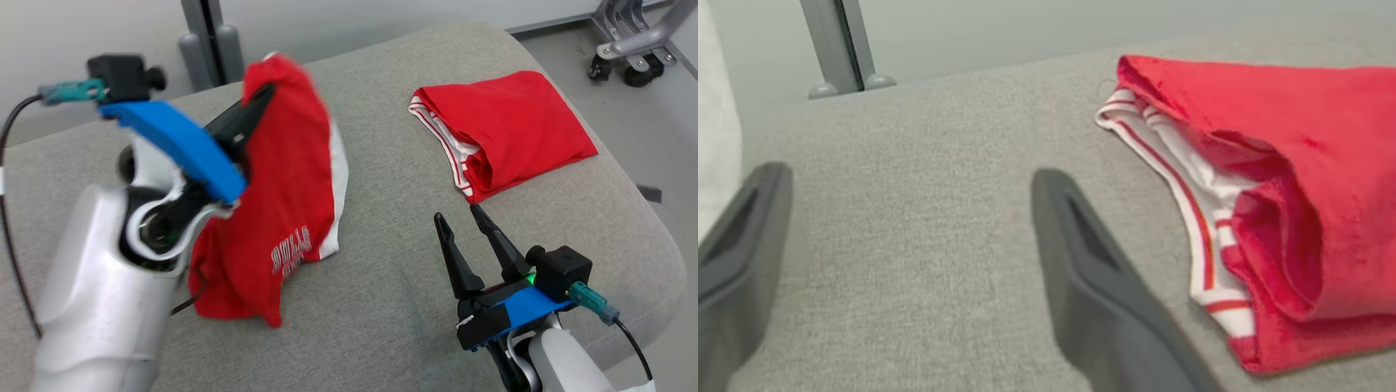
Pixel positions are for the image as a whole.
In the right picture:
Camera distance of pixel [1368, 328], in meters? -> 0.214 m.
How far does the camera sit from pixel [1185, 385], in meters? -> 0.073 m.
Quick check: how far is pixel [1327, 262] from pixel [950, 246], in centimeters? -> 13.6 cm.
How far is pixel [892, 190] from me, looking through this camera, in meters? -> 0.295 m.
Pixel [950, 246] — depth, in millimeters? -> 260 mm.
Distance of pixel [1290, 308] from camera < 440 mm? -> Yes.
